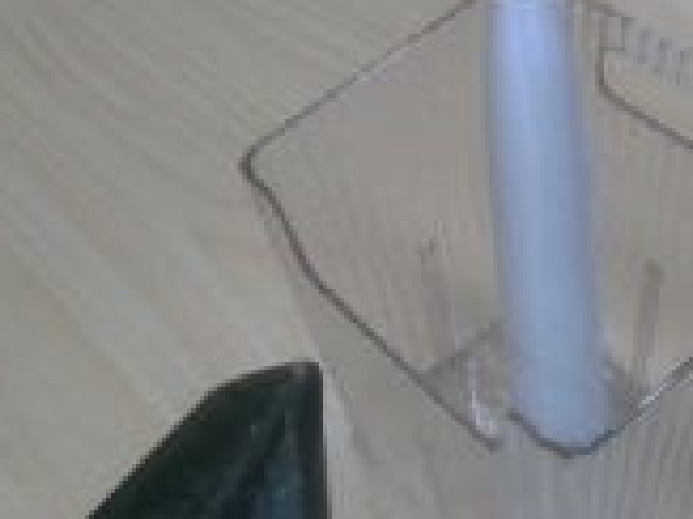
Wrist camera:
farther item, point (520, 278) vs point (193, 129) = point (193, 129)
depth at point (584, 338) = 21 cm
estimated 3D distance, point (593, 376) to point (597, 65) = 8 cm
